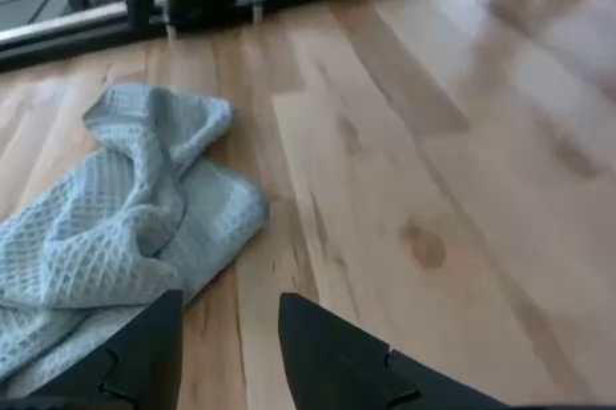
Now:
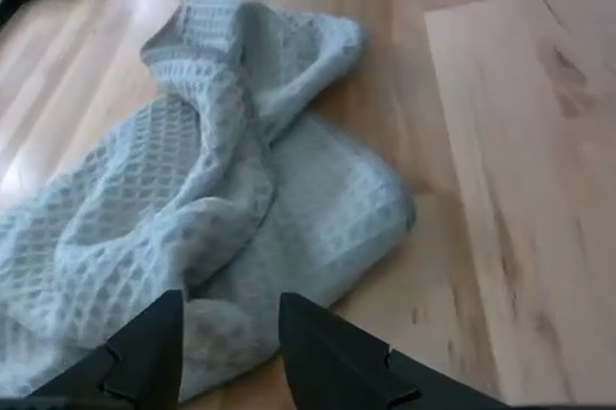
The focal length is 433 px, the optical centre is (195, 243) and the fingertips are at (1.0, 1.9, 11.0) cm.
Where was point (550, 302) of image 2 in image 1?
[342, 251]
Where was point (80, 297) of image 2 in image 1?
[68, 267]
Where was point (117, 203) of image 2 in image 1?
[81, 215]
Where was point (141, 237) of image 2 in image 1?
[107, 225]
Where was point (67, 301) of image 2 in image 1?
[57, 273]
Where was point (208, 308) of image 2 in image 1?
[152, 262]
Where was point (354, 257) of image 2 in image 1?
[236, 235]
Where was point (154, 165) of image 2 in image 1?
[103, 192]
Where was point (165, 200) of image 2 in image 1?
[114, 212]
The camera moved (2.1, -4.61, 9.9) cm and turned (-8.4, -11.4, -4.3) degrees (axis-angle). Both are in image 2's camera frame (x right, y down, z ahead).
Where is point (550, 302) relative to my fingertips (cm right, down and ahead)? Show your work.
Same point in image 1: (342, 251)
Lens distortion: small
Corrected for the turn = (342, 251) rotated by (8.4, 11.4, 4.3) degrees = (449, 200)
Shift in y = 200 - 302 = -102 px
Pixels from centre = 200 - 243 = -43 px
Depth = (focal length * move down - pixels from centre * move ahead) / shift = (433 * (-4.61) - (-43) * 9.9) / (-102) = (-1996.13 - (-425.7)) / (-102) = -1570.43 / (-102) = 15.4 cm
Right of the camera: about 12.8 cm
Down from the camera: about 2.1 cm
From the fingertips = (right, down, depth) - fingertips = (12.8, 2.1, 15.4) - (1.0, 1.9, 11.0) = (11.8, 0.2, 4.4) cm
Between the fingers? no
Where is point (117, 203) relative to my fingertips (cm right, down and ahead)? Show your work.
Same point in image 1: (81, 215)
Lens distortion: small
Corrected for the turn = (81, 215) rotated by (8.4, 11.4, 4.3) degrees = (173, 147)
Shift in x = 173 - 117 = 56 px
Pixels from centre = 173 - 195 = -22 px
Depth = (focal length * move right - pixels from centre * move ahead) / shift = (433 * 2.1 - (-22) * 9.9) / 56 = (909.3 - (-217.8)) / 56 = 1127.1 / 56 = 20.1 cm
Right of the camera = (x - centre x) * depth / focal length = (117 - 195) * 20.1 / 433 = -3.6 cm
Down from the camera = (y - centre y) * depth / focal length = (203 - 243) * 20.1 / 433 = -1.9 cm
From the fingertips = (right, down, depth) - fingertips = (-3.6, -1.9, 20.1) - (1.0, 1.9, 11.0) = (-4.6, -3.8, 9.1) cm
Between the fingers? no
